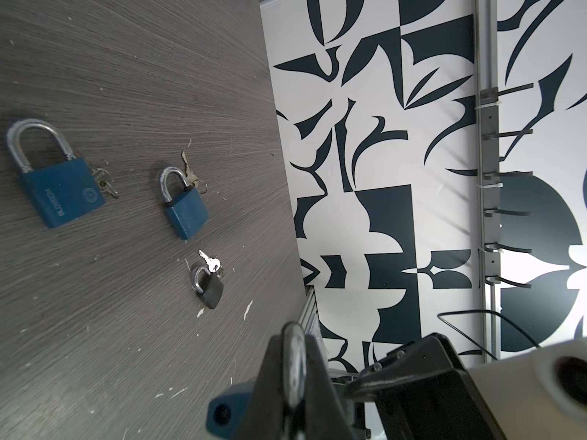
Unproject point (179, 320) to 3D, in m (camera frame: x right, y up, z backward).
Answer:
(-0.121, -0.098, -0.262)

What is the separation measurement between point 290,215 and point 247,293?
0.868 ft

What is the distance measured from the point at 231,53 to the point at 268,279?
0.380 meters

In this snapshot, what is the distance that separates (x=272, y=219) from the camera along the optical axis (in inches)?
20.34

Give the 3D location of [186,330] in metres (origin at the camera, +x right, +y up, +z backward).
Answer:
(-0.117, -0.112, -0.271)

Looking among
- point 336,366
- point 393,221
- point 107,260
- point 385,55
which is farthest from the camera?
point 336,366

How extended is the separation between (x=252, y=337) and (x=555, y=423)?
343 mm

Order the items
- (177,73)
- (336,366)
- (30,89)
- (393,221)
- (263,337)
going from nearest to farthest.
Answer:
(30,89), (177,73), (263,337), (393,221), (336,366)

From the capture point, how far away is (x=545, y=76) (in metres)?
0.480

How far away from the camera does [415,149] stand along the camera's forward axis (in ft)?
1.897

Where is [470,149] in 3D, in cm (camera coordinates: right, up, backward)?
(39.2, 14.8, -54.8)

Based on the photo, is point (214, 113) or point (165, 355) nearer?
point (165, 355)

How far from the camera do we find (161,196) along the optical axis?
0.825 feet

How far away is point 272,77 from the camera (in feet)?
2.059

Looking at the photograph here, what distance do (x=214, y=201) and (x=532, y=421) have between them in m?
0.333

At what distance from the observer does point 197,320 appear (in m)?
0.288

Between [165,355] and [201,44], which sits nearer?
[165,355]

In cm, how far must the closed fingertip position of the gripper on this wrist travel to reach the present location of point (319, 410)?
3.2

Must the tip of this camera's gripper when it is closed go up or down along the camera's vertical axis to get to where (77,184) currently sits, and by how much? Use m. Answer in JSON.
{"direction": "up", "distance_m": 0.070}

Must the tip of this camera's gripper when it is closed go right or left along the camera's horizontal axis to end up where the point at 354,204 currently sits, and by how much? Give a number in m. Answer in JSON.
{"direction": "right", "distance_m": 0.164}

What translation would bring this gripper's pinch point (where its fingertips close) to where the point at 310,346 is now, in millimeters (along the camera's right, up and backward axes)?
(8, 6, 8)

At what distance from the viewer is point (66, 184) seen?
0.528 ft

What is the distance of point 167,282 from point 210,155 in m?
0.164

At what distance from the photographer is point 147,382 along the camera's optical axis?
22.4 cm

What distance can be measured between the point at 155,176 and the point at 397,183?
540 millimetres

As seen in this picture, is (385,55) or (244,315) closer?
(244,315)

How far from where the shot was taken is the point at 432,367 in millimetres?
160
